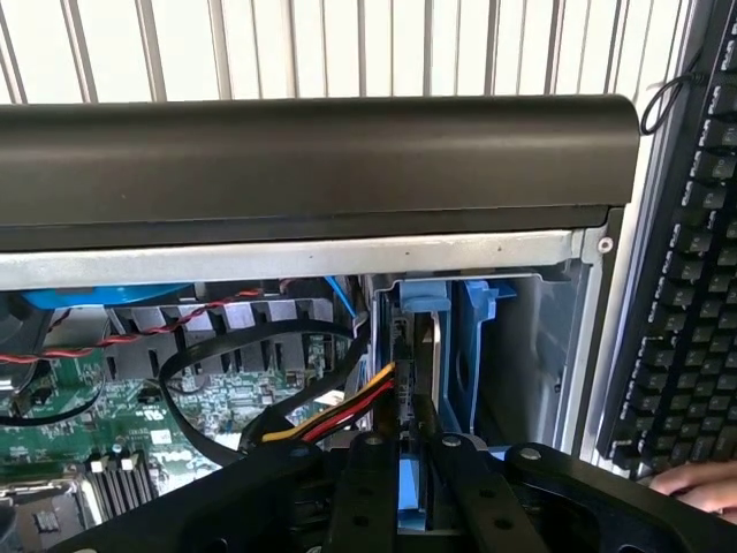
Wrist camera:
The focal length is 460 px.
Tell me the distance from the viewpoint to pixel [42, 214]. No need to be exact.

12 cm.

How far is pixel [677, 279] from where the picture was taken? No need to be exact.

31 cm.

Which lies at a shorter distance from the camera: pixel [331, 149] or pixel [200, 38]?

Pixel [331, 149].

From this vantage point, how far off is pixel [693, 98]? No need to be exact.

29 cm.

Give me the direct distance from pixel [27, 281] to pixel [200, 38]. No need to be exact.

20 cm.

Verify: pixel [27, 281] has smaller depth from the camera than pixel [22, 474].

Yes.

